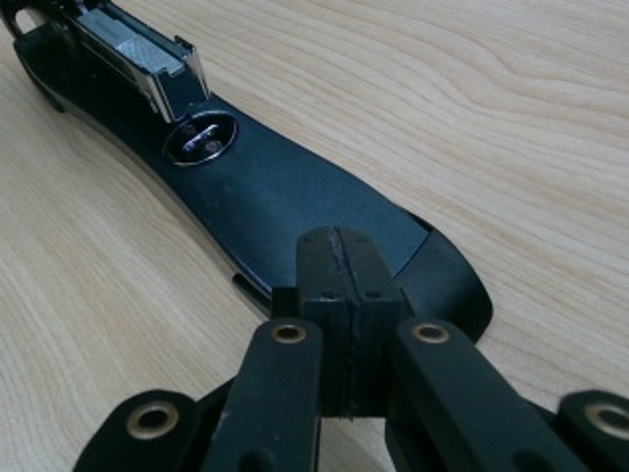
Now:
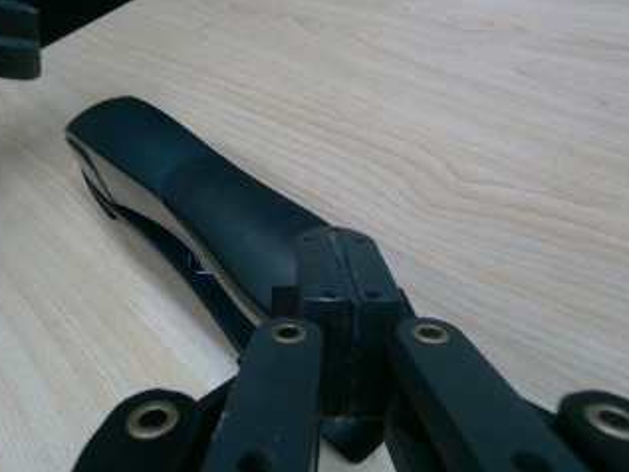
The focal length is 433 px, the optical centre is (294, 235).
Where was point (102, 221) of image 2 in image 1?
[43, 112]
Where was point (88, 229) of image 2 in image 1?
[24, 120]
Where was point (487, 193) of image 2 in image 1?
[550, 90]
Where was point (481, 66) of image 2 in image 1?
out of view
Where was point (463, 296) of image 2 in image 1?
[522, 216]
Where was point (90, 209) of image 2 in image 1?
[29, 97]
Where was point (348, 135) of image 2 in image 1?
[366, 19]
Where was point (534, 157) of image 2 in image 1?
[613, 49]
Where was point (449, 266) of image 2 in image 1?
[501, 178]
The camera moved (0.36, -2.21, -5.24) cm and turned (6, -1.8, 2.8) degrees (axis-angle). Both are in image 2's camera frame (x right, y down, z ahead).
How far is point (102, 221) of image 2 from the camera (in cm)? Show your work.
Same point in image 1: (43, 112)
Lens distortion: small
With the camera's turn undone = (43, 112) rotated by (-6, 1.8, -2.8) degrees = (62, 173)
Disparity in y = 173 - 221 = -48 px
Pixels from centre = 173 - 235 = -62 px
Depth = (focal length * move down - pixels from centre * move ahead) / disparity = (433 * (-2.21) - (-62) * (-5.24)) / (-48) = (-956.93 - 324.88) / (-48) = -1281.81 / (-48) = 26.7 cm
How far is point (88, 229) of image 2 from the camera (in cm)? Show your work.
Same point in image 1: (24, 120)
Lens distortion: small
With the camera's turn undone = (24, 120) rotated by (-6, 1.8, -2.8) degrees = (44, 181)
Disparity in y = 181 - 229 = -48 px
Pixels from centre = 181 - 235 = -54 px
Depth = (focal length * move down - pixels from centre * move ahead) / disparity = (433 * (-2.21) - (-54) * (-5.24)) / (-48) = (-956.93 - 282.96) / (-48) = -1239.89 / (-48) = 25.8 cm
